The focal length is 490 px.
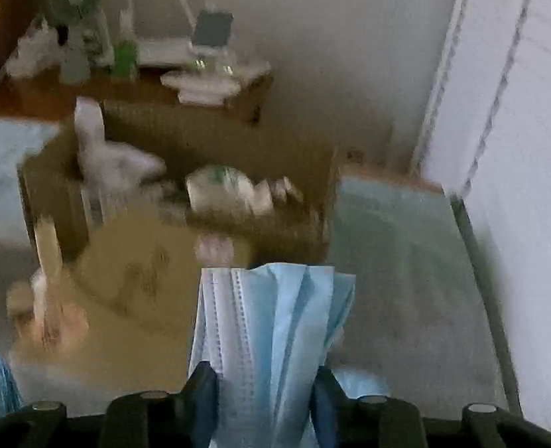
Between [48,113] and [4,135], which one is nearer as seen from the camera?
[4,135]

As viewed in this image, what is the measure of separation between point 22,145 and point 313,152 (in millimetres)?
316

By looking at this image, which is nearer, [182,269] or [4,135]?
[182,269]

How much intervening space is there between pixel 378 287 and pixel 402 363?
0.246 feet

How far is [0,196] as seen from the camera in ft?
1.315

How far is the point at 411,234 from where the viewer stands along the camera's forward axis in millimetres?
427

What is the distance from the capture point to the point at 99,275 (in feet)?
0.810

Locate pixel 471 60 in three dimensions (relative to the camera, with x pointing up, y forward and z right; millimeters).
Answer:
(259, 702, 304)

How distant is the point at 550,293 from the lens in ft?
0.959

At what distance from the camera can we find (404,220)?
0.446 meters

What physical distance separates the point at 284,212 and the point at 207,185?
69 mm

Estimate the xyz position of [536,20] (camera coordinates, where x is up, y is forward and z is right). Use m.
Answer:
(0.191, 0.382, 0.239)

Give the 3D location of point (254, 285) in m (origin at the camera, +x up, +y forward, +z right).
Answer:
(-0.017, 0.133, -0.006)

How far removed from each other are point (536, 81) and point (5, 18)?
2.917 feet

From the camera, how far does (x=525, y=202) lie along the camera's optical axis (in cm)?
36.5

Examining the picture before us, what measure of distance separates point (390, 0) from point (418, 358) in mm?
792

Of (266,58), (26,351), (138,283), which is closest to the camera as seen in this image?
(26,351)

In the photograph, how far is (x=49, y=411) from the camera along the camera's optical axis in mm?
82

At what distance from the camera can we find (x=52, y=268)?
0.887ft

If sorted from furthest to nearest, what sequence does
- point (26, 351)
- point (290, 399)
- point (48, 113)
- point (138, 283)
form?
point (48, 113) → point (138, 283) → point (26, 351) → point (290, 399)

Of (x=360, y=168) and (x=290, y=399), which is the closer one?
(x=290, y=399)

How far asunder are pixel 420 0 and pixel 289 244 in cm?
77.9

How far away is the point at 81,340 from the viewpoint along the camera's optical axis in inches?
8.26
